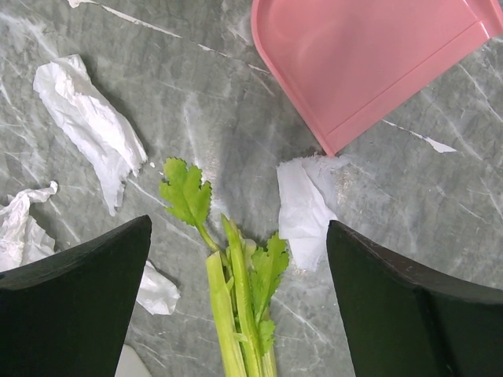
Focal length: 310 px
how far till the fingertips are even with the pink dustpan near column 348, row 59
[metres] 0.135
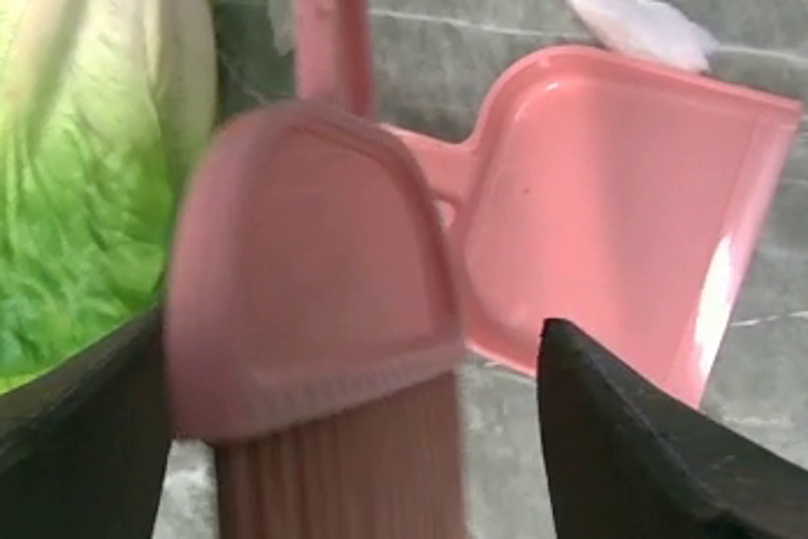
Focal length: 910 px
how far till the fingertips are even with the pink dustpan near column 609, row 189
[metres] 0.189
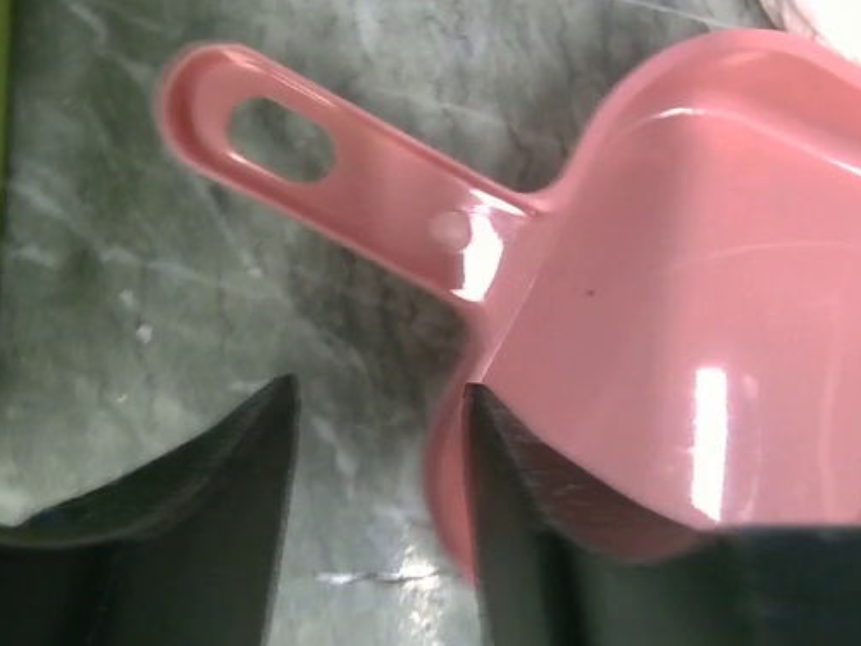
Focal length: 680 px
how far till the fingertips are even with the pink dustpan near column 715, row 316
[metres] 0.027
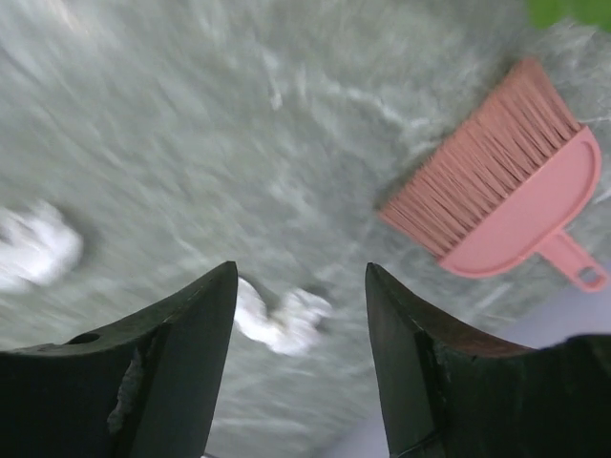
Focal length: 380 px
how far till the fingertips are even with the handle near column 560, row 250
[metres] 0.080
